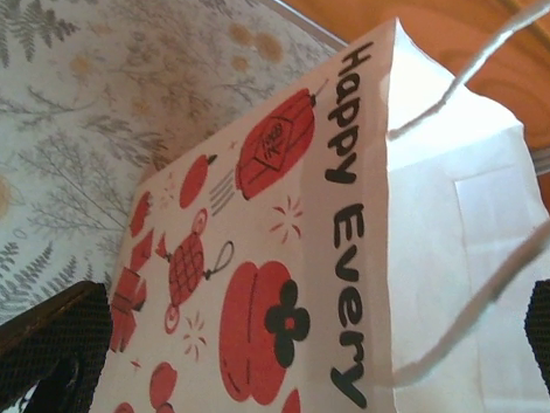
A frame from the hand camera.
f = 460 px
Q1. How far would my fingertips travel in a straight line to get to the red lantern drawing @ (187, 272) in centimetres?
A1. roughly 16.5 cm

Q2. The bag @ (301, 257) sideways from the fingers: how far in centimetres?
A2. 0.6 cm left

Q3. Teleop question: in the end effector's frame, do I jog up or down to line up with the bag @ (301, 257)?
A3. down

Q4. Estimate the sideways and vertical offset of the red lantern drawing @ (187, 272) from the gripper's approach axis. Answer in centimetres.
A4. 6.9 cm left; 9.6 cm down

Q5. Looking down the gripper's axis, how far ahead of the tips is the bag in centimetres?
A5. roughly 6.5 cm

